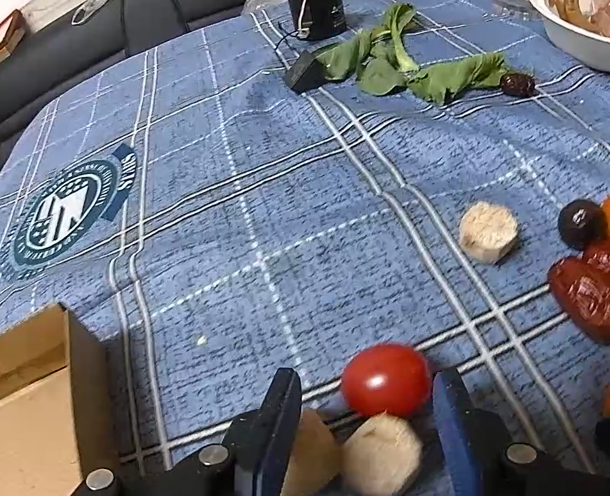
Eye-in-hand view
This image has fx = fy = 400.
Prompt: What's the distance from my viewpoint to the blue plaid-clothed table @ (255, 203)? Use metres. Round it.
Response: 0.23 m.

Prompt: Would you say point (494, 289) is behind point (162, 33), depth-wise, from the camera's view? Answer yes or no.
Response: no

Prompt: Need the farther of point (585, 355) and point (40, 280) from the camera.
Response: Point (40, 280) is the more distant one.

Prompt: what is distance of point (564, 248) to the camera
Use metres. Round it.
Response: I'd estimate 0.16 m.

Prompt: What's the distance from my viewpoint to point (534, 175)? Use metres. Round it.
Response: Looks like 0.19 m.

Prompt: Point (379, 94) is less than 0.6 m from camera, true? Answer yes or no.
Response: yes

